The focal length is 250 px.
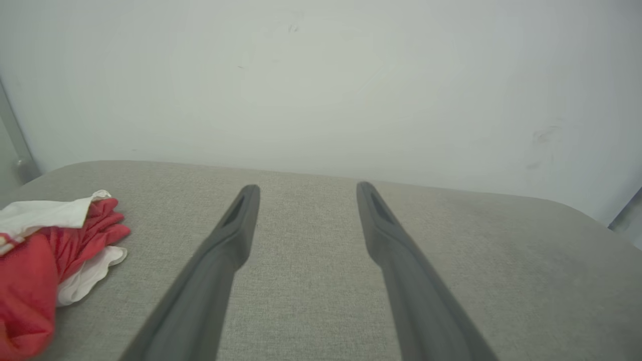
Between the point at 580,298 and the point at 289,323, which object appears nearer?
the point at 289,323

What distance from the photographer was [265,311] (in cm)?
22.1

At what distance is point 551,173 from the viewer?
2.443ft

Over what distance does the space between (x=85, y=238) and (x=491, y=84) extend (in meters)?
0.811

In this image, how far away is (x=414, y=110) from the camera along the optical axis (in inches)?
24.19

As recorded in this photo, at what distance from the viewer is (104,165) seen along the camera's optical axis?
427 millimetres

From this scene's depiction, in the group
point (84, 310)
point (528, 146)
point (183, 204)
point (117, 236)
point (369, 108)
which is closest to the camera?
point (84, 310)

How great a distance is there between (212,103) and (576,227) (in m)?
0.807

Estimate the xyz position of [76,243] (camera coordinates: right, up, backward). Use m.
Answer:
(-0.229, -0.067, -0.221)

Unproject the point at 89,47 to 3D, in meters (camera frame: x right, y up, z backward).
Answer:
(-0.486, 0.267, -0.494)

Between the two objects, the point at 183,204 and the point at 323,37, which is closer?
the point at 183,204

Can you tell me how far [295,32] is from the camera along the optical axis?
0.517 metres

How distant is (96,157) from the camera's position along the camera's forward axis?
60.9 cm

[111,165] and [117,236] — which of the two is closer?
[117,236]

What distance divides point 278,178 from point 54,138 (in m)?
0.605

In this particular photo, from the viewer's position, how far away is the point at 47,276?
181mm

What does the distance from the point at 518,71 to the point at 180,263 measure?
2.636 ft

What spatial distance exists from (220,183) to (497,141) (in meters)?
0.722

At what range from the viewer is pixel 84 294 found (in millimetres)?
207

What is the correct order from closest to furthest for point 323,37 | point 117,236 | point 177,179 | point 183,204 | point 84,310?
point 84,310 → point 117,236 → point 183,204 → point 177,179 → point 323,37

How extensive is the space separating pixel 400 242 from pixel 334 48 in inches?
21.59

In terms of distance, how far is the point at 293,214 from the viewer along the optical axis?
0.351m

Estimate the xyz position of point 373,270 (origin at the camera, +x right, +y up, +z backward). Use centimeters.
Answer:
(6.2, -11.2, -28.0)
